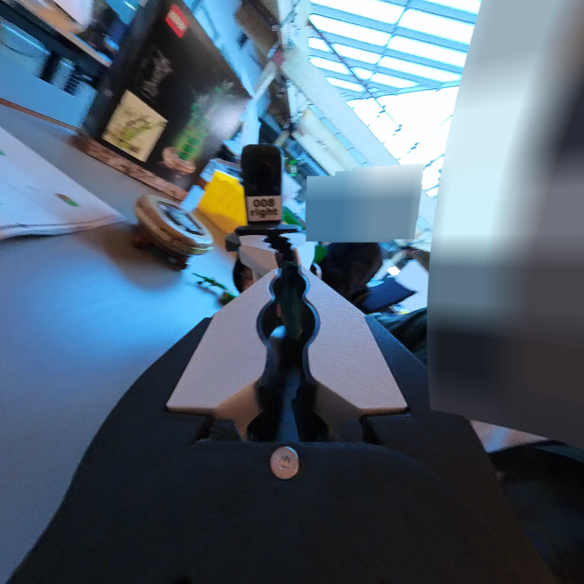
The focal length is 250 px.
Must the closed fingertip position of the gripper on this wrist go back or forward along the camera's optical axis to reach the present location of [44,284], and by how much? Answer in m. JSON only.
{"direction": "forward", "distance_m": 0.035}

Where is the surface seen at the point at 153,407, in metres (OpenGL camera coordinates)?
(-0.036, -0.030, -0.065)

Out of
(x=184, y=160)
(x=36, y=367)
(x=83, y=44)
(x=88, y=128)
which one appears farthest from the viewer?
(x=83, y=44)

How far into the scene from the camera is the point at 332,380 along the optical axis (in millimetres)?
71

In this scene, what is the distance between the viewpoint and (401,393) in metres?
0.07

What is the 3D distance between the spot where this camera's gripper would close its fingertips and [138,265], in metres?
0.22

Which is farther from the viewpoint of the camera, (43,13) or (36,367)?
(43,13)

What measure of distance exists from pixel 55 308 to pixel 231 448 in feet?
0.67

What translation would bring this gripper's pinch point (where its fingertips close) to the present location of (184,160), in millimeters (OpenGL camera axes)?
(-217, 251, -343)

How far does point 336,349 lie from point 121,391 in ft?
0.55

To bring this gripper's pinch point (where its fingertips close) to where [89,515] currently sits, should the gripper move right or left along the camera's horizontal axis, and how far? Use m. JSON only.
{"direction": "left", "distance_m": 0.038}

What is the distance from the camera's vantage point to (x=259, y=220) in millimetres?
294

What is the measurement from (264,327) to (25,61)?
3805 mm

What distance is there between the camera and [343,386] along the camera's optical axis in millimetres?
69

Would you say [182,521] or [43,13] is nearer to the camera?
[182,521]

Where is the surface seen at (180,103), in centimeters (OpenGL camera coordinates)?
(-19.3, 32.7, -42.5)

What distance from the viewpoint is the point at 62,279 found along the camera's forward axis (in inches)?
7.90

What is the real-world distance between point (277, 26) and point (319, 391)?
705.4 centimetres

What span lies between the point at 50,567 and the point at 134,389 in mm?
34

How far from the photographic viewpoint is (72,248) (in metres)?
0.23

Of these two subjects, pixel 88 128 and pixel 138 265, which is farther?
pixel 88 128

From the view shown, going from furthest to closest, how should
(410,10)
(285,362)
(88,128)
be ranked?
(410,10) → (88,128) → (285,362)

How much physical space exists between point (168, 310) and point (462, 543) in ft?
0.91

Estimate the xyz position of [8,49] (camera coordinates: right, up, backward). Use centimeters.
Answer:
(-241.7, 207.5, -209.3)

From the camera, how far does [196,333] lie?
0.09 metres

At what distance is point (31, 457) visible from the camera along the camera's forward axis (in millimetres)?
119

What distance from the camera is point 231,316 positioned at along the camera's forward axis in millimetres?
96
